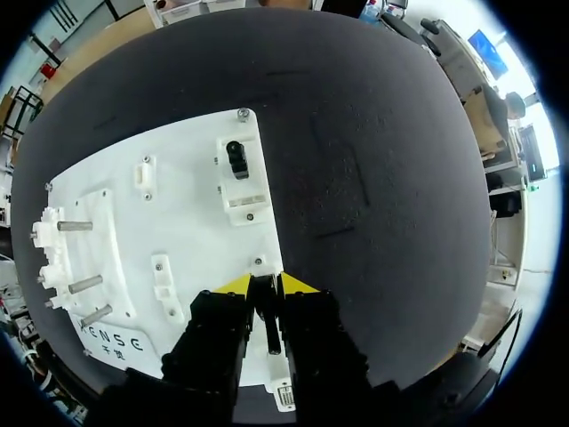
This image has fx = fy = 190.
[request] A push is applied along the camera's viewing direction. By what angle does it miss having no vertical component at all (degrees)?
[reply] 81
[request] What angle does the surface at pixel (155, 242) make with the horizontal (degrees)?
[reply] 0
